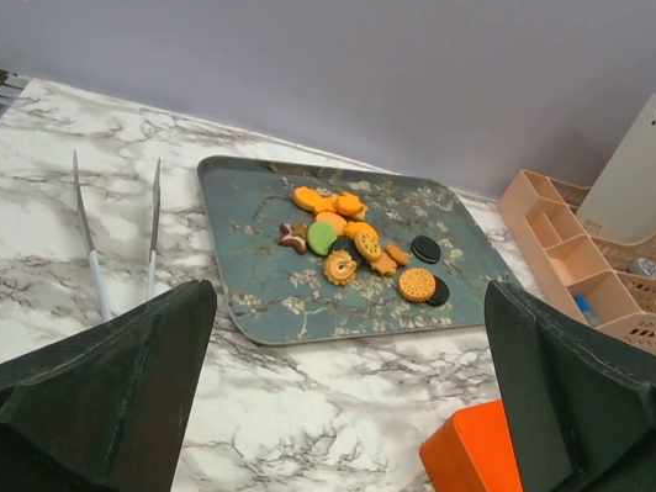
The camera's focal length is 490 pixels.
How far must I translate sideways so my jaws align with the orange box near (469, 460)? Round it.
Approximately 9 cm right.

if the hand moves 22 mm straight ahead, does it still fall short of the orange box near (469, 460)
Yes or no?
yes

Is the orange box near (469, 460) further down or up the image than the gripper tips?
The orange box near (469, 460) is further down in the image.

